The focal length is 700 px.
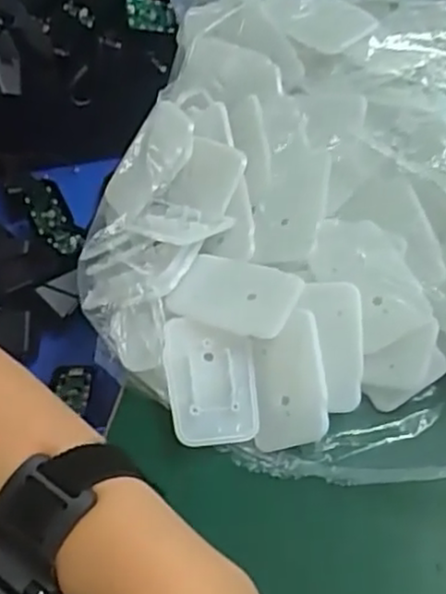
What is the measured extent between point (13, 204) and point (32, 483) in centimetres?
54.3

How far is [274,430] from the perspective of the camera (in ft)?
1.113

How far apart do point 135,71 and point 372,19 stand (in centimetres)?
34.5

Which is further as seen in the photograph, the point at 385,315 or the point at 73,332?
the point at 73,332

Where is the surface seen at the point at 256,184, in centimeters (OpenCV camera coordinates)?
(1.9, -6.1, 39.5)

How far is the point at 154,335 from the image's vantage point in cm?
36.6

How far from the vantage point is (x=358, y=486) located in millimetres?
321

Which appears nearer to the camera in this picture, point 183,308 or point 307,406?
point 307,406

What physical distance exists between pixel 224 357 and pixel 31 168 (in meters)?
0.532

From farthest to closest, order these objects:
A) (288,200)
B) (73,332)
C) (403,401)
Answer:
1. (73,332)
2. (288,200)
3. (403,401)

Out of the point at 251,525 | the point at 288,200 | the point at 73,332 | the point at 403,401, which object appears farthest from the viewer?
the point at 73,332

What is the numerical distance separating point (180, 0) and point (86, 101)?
0.260m

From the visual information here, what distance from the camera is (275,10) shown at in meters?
0.454

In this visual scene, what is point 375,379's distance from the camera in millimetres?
349

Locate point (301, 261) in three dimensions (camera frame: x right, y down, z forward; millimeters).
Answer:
(41, -18, 370)

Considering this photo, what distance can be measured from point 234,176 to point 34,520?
218 millimetres

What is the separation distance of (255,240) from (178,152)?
0.064 meters

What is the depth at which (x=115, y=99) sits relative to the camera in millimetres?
742

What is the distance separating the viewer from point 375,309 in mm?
355

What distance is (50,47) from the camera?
0.757 metres

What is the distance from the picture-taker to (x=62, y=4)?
0.746m

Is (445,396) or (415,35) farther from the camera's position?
(415,35)

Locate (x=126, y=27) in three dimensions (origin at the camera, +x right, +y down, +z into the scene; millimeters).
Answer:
(-97, -269, 749)
